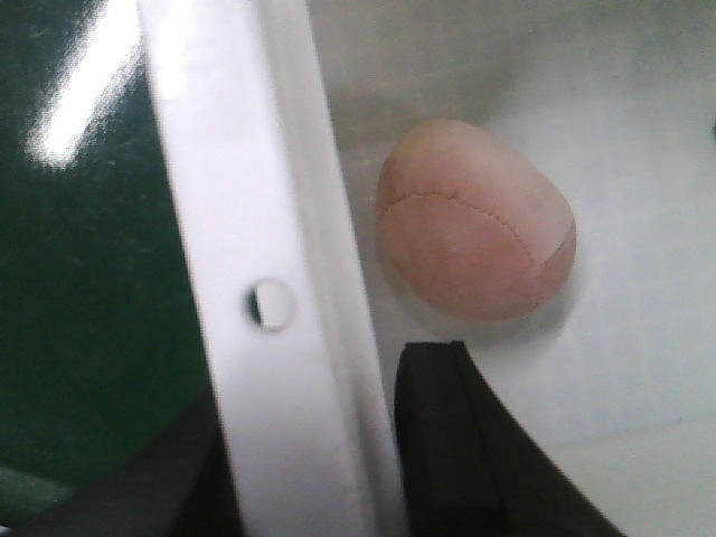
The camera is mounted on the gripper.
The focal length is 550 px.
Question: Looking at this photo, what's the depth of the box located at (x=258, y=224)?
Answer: 68 millimeters

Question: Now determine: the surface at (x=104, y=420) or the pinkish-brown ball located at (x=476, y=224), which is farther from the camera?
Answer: the surface at (x=104, y=420)

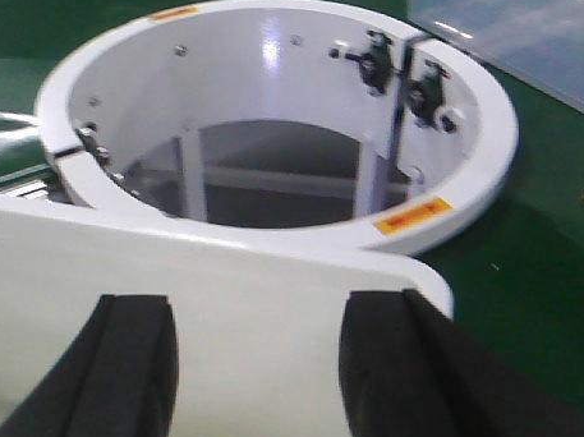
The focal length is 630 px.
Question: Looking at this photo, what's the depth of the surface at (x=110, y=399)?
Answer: 89 millimeters

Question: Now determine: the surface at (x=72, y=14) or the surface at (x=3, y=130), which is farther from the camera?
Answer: the surface at (x=72, y=14)

